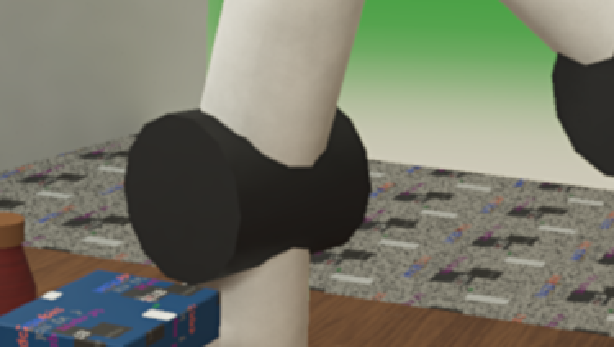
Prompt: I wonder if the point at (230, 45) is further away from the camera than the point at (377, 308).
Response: Nope.

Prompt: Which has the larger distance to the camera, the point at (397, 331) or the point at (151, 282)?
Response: point at (397, 331)

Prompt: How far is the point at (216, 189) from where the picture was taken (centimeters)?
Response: 84.8

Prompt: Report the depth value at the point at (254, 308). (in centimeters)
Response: 88.6

